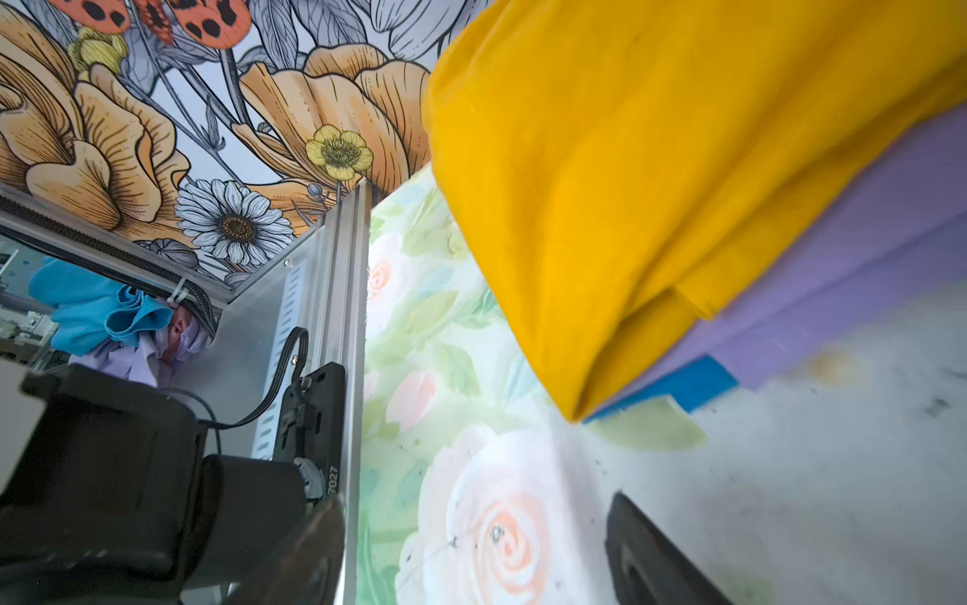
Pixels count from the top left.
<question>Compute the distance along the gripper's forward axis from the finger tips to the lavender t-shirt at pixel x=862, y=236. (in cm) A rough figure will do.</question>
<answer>The lavender t-shirt at pixel x=862, y=236: 3 cm.</answer>
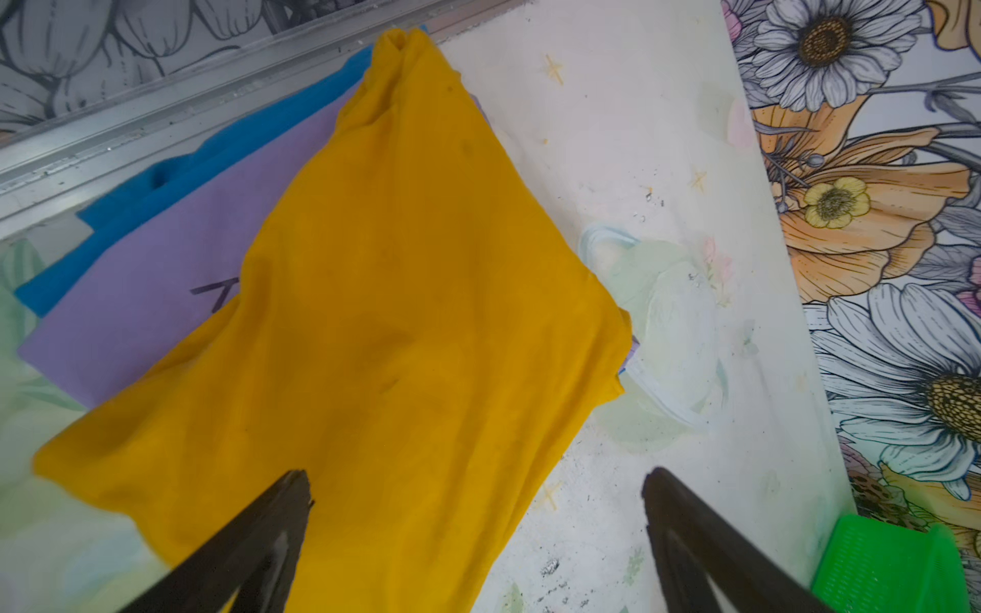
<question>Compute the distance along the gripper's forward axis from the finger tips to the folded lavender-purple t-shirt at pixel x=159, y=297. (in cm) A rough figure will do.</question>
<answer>The folded lavender-purple t-shirt at pixel x=159, y=297: 6 cm.</answer>
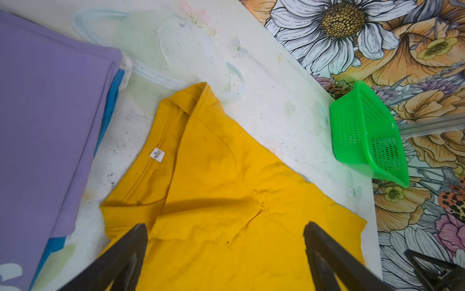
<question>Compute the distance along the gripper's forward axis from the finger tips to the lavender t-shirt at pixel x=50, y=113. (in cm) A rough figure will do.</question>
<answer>The lavender t-shirt at pixel x=50, y=113: 8 cm.</answer>
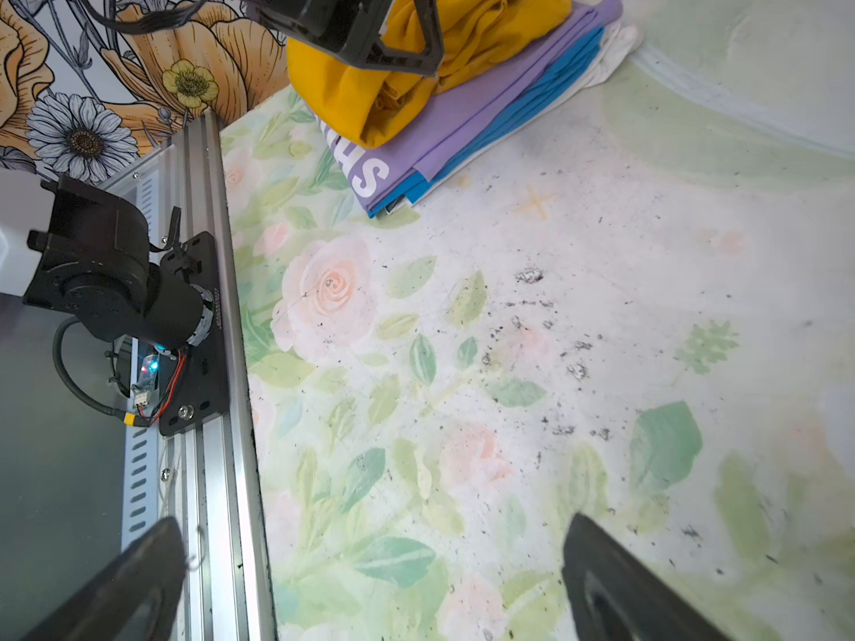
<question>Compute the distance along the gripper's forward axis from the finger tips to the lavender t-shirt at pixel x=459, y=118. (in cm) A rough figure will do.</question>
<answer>The lavender t-shirt at pixel x=459, y=118: 27 cm.</answer>
